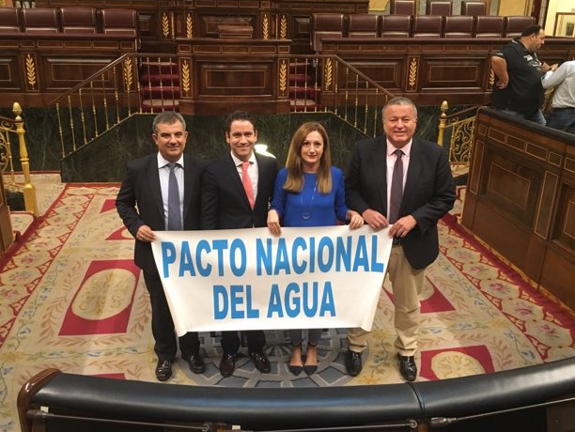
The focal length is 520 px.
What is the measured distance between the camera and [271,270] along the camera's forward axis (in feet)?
8.96

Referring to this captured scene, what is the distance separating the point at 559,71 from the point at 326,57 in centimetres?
328

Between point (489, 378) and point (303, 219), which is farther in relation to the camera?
point (303, 219)

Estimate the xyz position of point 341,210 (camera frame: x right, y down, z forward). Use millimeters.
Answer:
(281, -27, 2694)

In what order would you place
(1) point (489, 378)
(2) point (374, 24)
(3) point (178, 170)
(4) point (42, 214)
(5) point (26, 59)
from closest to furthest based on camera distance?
(1) point (489, 378) < (3) point (178, 170) < (4) point (42, 214) < (5) point (26, 59) < (2) point (374, 24)

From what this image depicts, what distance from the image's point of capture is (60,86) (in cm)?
708

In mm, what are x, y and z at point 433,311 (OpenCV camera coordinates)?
(1019, 665, 3636)

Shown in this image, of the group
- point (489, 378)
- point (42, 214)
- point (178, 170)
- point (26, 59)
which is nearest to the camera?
point (489, 378)

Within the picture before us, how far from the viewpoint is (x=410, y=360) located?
2.92 m

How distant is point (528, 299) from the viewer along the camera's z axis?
379 centimetres

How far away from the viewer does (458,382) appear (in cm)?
126

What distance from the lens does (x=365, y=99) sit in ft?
24.1

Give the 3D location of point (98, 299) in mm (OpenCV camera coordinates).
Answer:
(-1365, 599, 3745)

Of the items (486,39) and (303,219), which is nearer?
(303,219)

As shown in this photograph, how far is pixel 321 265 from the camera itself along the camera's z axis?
9.02 ft

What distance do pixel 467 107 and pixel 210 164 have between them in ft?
20.6

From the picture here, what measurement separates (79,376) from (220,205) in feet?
4.83

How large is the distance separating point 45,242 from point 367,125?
4617 millimetres

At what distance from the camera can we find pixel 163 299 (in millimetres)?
2742

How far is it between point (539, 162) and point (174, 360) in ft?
9.66

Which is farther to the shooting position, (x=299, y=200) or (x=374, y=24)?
(x=374, y=24)

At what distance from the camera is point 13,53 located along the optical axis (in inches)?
272

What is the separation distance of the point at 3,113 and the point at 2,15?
189cm
